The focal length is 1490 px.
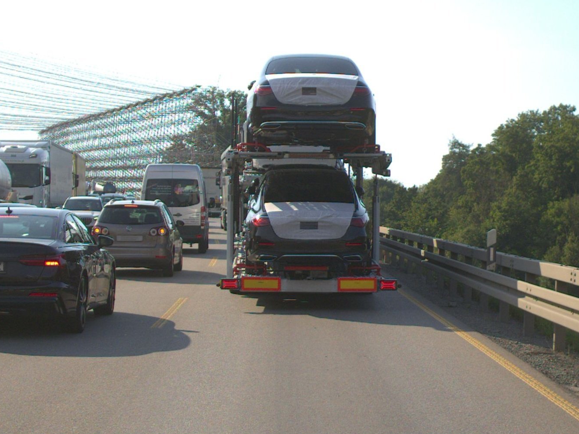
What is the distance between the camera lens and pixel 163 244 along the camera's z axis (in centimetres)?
3010

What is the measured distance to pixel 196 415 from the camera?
10.8 m

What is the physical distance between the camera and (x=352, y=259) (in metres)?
20.8

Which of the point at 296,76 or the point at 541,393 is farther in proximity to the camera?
the point at 296,76

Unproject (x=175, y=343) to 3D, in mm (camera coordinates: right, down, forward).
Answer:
(-1232, 1364, 16130)

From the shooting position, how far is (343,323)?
19232 millimetres

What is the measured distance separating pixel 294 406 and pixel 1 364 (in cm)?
398

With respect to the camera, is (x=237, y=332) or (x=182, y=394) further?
(x=237, y=332)

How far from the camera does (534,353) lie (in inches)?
621

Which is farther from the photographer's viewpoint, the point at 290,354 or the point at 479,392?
the point at 290,354

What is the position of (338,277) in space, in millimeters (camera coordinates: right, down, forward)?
(740, 910, 22675)

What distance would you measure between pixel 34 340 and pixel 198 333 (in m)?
2.05

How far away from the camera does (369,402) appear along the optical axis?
11.8 meters

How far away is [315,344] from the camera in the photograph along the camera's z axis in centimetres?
1623

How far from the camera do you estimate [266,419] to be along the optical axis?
10552 millimetres

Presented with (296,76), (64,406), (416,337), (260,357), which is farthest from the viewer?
(296,76)

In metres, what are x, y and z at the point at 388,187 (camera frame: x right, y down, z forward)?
(1.62, -0.48, 24.43)

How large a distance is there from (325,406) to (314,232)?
9609 millimetres

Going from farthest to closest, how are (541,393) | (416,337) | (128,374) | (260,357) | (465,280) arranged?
(465,280)
(416,337)
(260,357)
(128,374)
(541,393)

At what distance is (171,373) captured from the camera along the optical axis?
1339 cm

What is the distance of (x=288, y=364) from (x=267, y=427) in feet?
12.5

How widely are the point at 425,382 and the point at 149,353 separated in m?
3.42

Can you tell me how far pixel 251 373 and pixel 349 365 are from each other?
3.72 feet
